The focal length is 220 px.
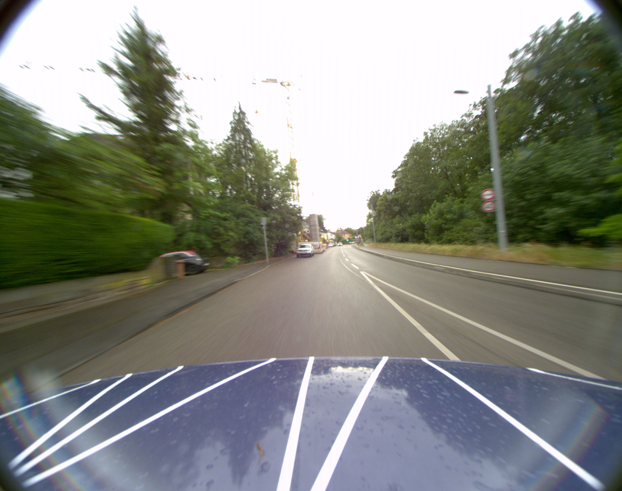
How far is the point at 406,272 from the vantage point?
11.3 m

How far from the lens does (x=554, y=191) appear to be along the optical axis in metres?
11.0

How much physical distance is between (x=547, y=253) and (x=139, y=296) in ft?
51.1

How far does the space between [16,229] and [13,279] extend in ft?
3.30

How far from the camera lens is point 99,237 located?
19.2 ft

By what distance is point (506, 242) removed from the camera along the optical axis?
532 inches

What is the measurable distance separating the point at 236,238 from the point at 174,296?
29.3ft

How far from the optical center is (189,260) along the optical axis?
1241 centimetres

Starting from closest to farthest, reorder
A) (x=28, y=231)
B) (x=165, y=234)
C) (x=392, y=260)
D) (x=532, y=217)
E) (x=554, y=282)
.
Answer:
(x=28, y=231) → (x=554, y=282) → (x=165, y=234) → (x=532, y=217) → (x=392, y=260)

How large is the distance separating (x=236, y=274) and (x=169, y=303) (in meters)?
6.43

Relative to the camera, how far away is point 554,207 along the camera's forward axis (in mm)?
11180

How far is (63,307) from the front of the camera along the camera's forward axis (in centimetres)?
550

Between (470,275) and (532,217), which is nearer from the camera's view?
(470,275)

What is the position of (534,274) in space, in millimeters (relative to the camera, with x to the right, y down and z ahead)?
(7873, 947, 7729)

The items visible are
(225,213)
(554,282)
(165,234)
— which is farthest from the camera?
(225,213)

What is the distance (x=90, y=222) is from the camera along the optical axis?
566cm

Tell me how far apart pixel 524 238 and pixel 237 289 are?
15.2 metres

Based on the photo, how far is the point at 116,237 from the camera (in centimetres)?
631

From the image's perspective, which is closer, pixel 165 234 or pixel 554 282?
pixel 554 282

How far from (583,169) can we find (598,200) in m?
1.79

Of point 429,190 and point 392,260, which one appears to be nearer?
point 392,260

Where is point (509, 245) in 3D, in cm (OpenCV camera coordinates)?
(1033, -11, 1142)

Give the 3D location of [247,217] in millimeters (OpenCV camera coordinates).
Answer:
(-5803, -2704, 19477)
